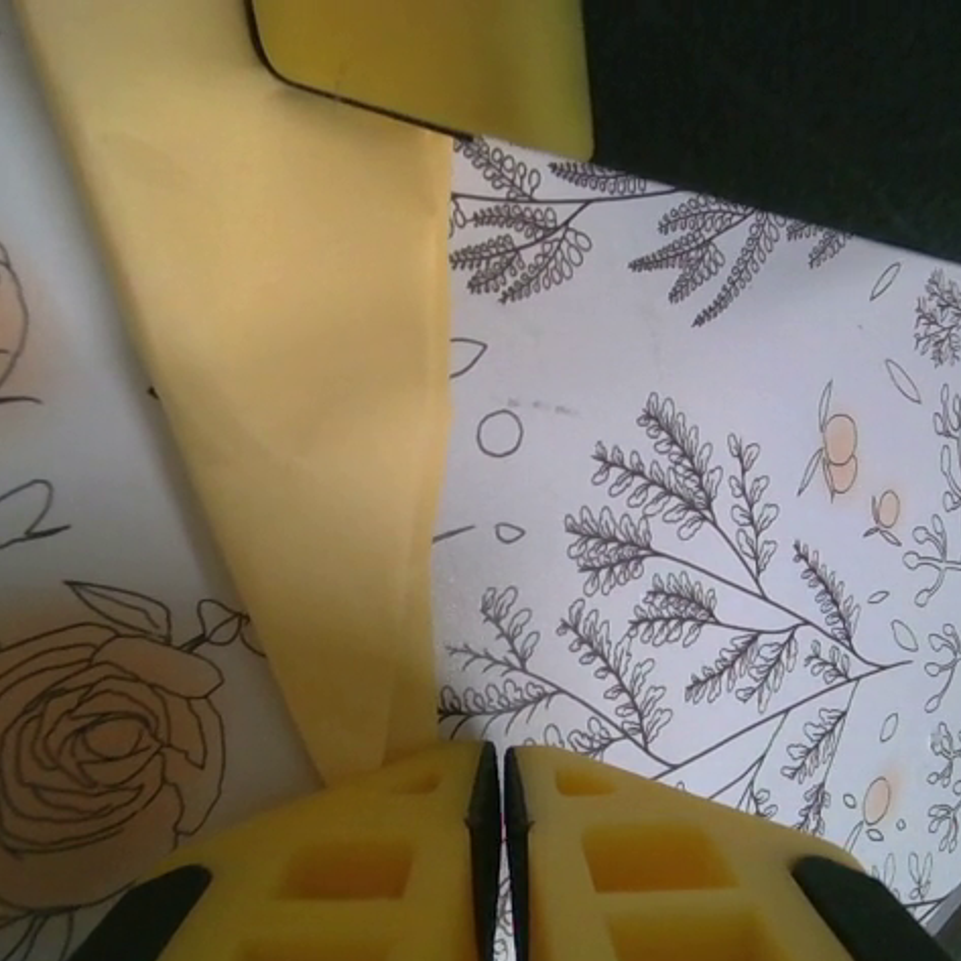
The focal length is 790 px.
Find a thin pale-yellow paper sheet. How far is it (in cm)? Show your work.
Position in the image: (273, 218)
Edge pixels: (162, 397), (445, 296)
Span in the image = sqrt((445 - 162)^2 + (397 - 296)^2) = 300 px
Real span: about 3.1 cm
Distance from the camera = focal length * real span / span in the image = 790 * 3.1 / 300 = 8.2 cm
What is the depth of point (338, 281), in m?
0.078
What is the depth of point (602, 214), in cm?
10.0
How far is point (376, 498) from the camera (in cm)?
8.2
